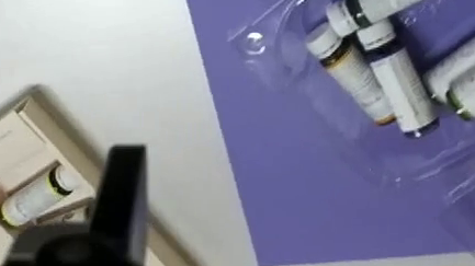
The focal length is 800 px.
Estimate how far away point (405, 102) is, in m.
0.506
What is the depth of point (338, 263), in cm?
63.3
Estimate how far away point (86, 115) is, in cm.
59.9
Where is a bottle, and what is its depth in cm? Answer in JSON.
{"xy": [330, 48], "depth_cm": 51.5}
